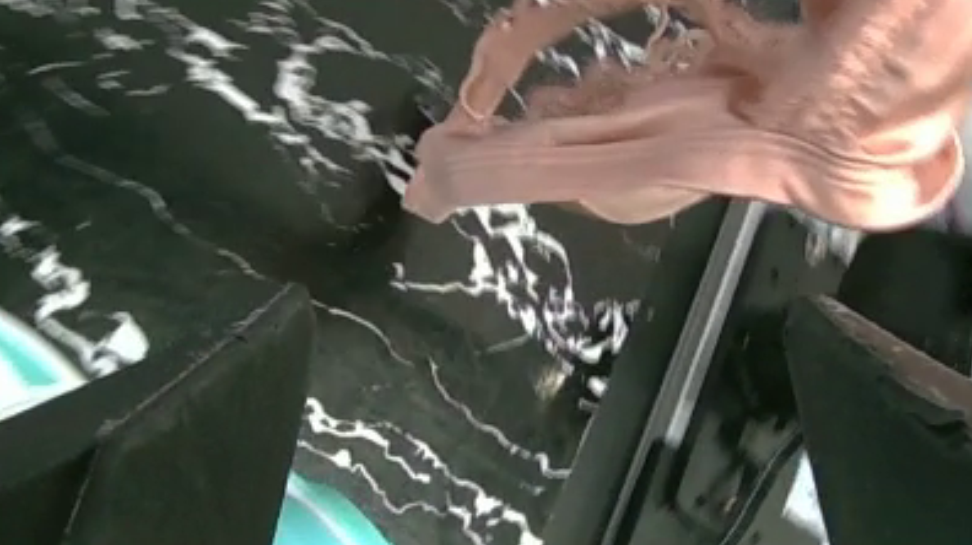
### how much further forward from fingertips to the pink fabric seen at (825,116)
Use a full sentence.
The gripper's remaining advance to be level with the pink fabric is 79 millimeters.

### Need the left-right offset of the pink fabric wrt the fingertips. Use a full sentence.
With respect to the gripper tips, the lateral displacement of the pink fabric is 63 millimeters to the right.

